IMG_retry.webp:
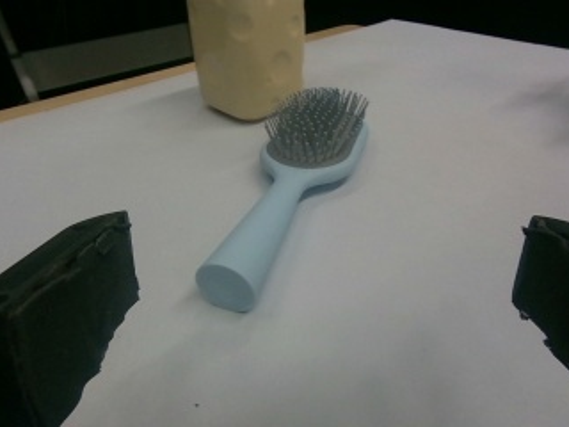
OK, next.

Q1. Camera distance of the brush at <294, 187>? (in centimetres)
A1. 24.5

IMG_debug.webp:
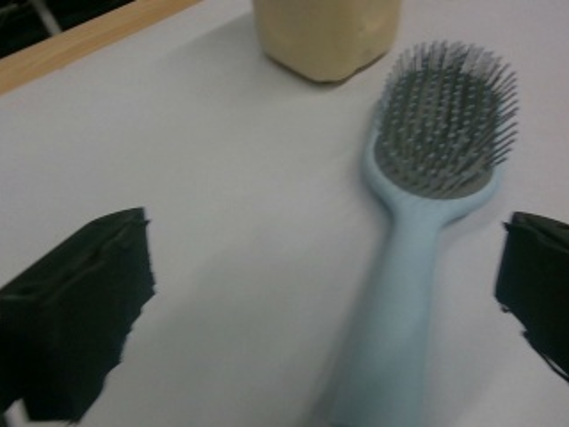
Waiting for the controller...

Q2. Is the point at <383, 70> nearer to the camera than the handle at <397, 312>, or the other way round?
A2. handle at <397, 312>

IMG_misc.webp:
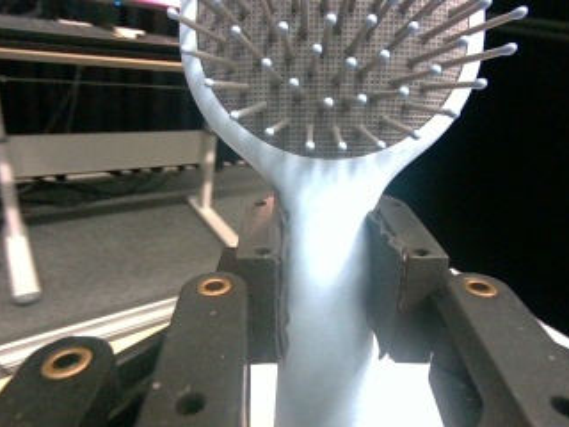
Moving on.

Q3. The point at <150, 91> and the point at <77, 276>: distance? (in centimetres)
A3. 73.7

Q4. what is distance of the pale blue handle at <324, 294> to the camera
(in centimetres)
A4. 9.1

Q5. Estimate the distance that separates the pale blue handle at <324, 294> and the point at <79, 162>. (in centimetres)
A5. 154.9

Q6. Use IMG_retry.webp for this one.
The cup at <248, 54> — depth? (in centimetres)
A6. 31.8

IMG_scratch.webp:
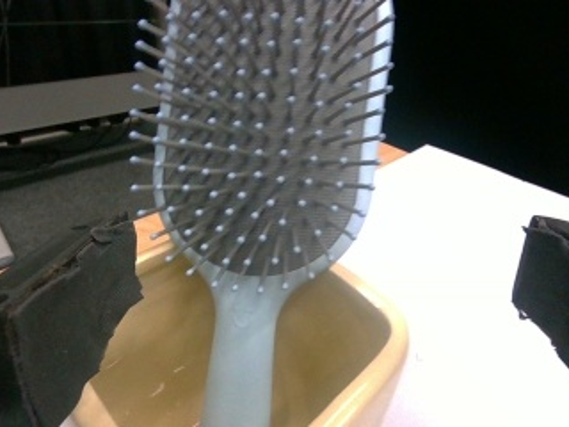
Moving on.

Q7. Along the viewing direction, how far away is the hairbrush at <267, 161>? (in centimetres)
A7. 9.7

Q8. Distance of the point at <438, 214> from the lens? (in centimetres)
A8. 36.6

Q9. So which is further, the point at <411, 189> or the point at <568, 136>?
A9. point at <568, 136>

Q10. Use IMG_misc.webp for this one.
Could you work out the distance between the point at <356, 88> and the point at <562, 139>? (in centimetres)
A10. 102.9

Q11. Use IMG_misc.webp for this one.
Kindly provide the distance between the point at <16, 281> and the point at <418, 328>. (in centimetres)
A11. 142.1

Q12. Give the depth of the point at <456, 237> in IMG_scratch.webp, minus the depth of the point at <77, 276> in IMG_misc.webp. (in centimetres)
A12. -97.9

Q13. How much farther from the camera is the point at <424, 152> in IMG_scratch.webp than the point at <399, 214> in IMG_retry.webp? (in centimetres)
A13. 23.5

